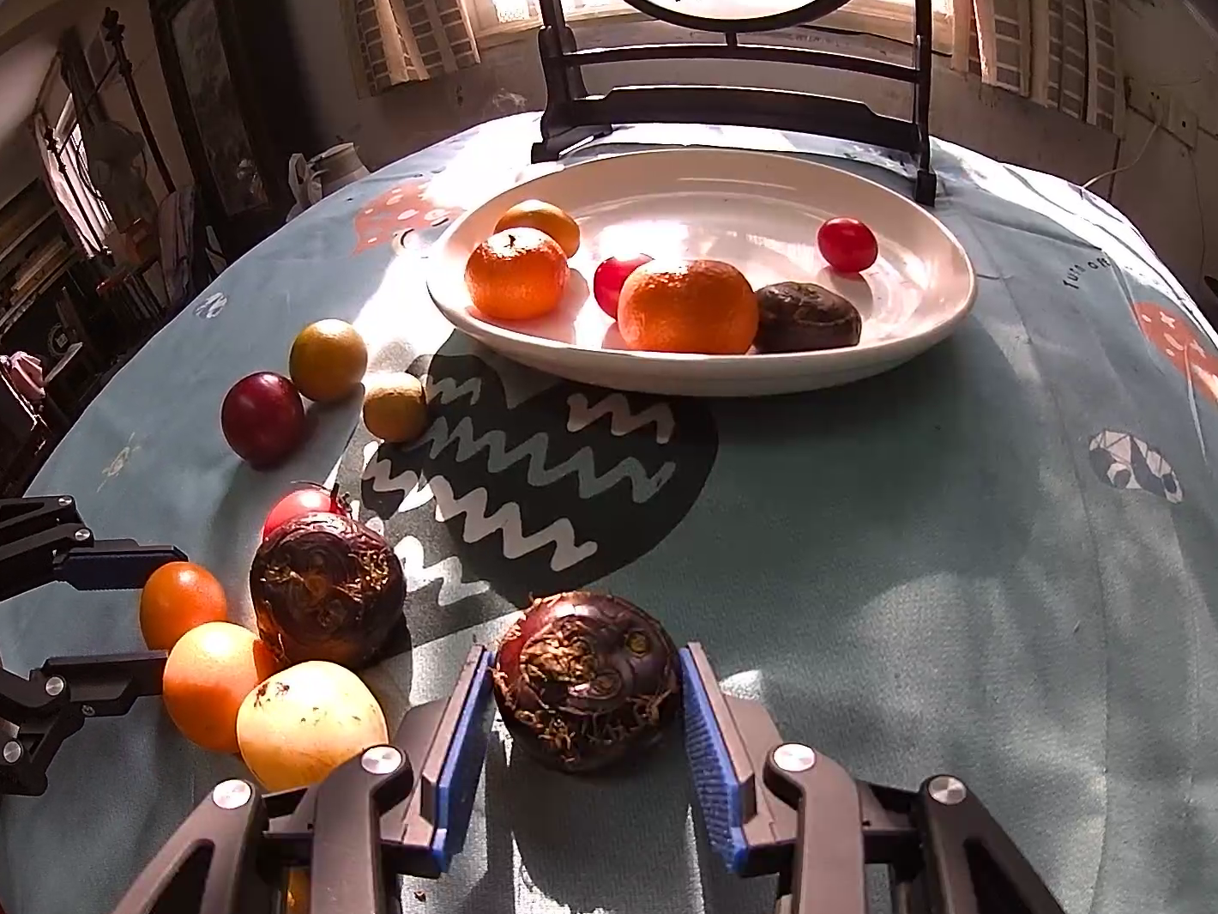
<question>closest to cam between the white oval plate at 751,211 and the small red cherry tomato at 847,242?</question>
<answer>the small red cherry tomato</answer>
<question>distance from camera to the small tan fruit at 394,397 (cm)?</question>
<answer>18.3 centimetres</answer>
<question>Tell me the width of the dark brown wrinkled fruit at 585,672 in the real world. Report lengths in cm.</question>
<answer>4.0 centimetres</answer>
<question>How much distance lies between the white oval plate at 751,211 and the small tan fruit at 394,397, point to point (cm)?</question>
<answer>23.2 centimetres</answer>
